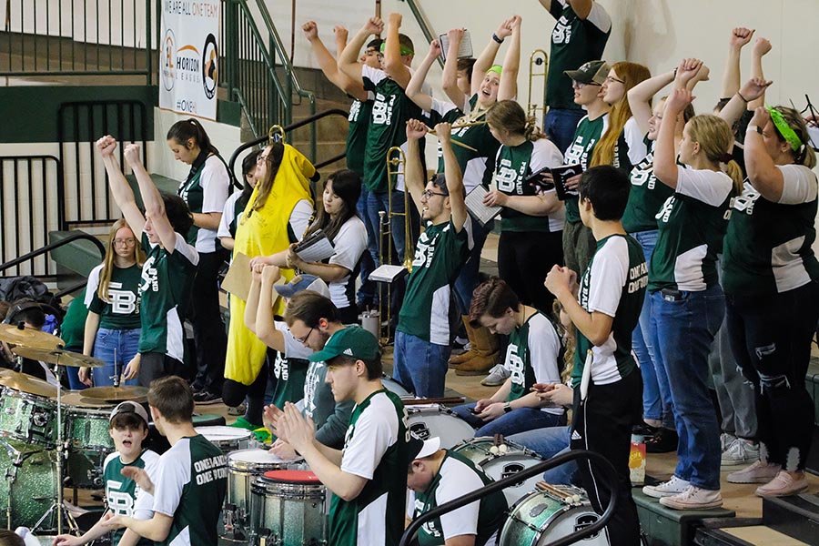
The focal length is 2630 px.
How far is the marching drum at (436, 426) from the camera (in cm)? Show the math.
Opposite edges: (405, 406), (474, 433)
Physical size ≈ 41.1 cm
Size in pixels = √((474 - 405)² + (433 - 406)²) = 74 px
Depth = focal length · physical size / size in pixels = 2630 · 41.1 / 74 = 1460.7 cm
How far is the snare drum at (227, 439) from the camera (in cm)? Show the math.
Opposite edges: (196, 432), (251, 432)
Physical size ≈ 31.4 cm
Size in pixels = 251 - 196 = 55 px
Depth = focal length · physical size / size in pixels = 2630 · 31.4 / 55 = 1501.5 cm
